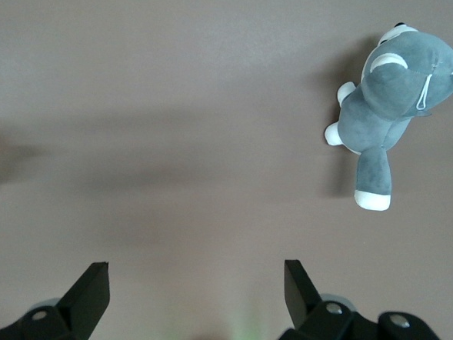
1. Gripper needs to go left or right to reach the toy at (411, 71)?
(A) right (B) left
A
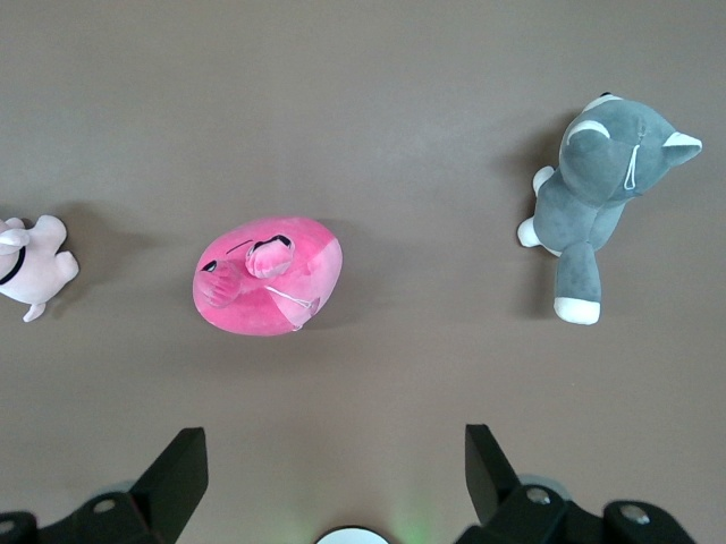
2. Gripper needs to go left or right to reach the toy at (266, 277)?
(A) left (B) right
A
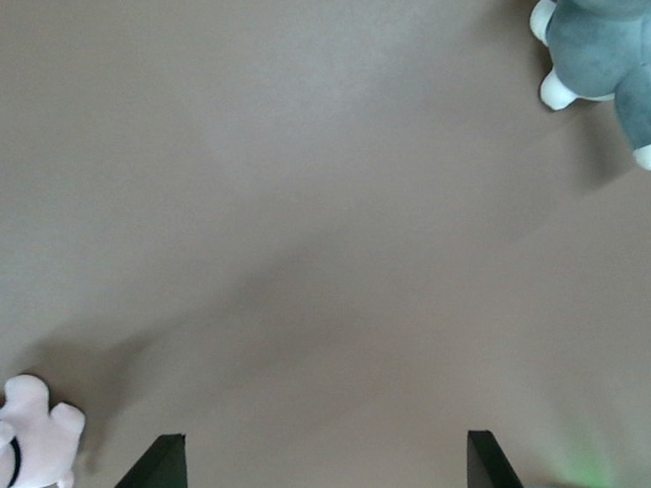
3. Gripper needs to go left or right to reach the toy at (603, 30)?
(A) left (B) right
B
